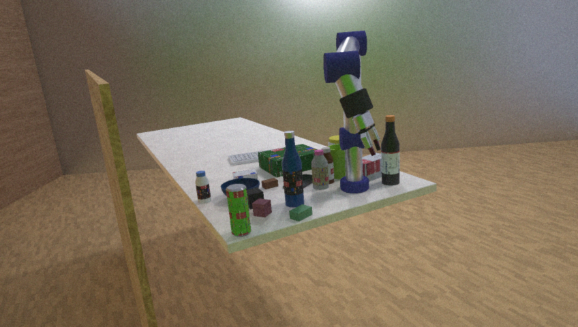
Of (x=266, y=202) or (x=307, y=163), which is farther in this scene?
(x=307, y=163)

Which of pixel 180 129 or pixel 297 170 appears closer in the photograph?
pixel 297 170

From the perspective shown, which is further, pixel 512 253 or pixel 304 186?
pixel 512 253

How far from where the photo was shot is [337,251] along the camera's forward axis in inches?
101.21

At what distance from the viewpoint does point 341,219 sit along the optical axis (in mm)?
1199

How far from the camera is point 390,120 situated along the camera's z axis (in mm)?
1315

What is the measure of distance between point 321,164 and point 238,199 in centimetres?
39.6

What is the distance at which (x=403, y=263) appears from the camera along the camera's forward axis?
2371 millimetres

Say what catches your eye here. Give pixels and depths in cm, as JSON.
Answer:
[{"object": "box", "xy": [245, 174], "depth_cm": 151.8}, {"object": "can", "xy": [238, 210], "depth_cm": 105.5}, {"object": "bottle", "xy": [292, 173], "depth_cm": 121.4}]

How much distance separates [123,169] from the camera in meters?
0.882

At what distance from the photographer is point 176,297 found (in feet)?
7.284

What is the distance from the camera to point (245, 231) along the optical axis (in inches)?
42.36

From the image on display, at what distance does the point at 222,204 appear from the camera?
1.316 meters

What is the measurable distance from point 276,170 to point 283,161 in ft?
1.034

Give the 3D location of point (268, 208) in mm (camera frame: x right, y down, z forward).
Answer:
(-60, 135, 1206)

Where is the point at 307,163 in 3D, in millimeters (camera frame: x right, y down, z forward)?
(71, 1, 1588)

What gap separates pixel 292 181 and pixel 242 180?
26.1cm

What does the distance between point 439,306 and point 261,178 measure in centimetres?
113.1
